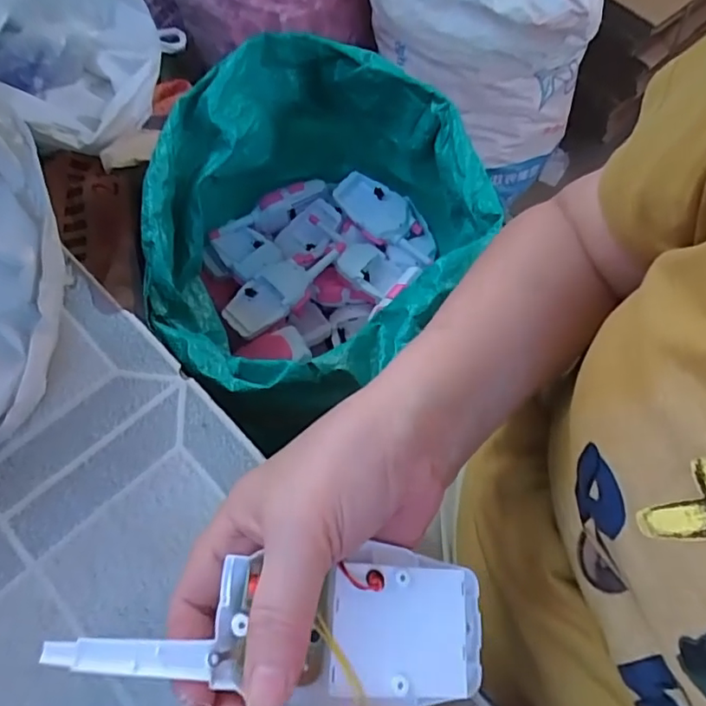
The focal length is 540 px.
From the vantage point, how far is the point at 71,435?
30.8 centimetres

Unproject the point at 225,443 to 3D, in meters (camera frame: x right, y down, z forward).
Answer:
(-0.073, 0.051, 0.314)

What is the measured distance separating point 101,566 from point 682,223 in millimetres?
328

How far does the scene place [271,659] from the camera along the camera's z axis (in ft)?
0.630

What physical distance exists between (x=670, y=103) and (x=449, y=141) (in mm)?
303

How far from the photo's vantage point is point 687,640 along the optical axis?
20.8 cm

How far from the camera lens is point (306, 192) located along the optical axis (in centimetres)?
71.9

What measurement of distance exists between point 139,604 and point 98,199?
2.562 ft

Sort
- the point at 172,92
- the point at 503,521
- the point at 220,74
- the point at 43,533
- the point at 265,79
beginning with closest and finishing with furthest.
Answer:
the point at 43,533, the point at 503,521, the point at 220,74, the point at 265,79, the point at 172,92

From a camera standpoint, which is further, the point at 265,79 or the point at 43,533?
the point at 265,79

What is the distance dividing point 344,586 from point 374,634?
2.1 centimetres

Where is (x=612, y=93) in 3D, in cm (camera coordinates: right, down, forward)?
(56.7, -56.9, 115.6)

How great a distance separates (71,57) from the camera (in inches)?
32.55

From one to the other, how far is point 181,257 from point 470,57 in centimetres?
67.7

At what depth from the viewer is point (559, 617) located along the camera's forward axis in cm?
30.1

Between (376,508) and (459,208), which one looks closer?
(376,508)

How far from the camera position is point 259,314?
0.646 metres

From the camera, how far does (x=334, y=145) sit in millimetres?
703

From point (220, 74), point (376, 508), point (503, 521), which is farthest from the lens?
point (220, 74)

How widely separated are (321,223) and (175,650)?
0.579 metres

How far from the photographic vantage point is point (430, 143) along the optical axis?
56.3cm

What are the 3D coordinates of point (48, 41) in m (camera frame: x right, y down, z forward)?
(-0.471, -0.484, 0.799)

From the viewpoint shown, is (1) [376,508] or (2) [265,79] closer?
(1) [376,508]
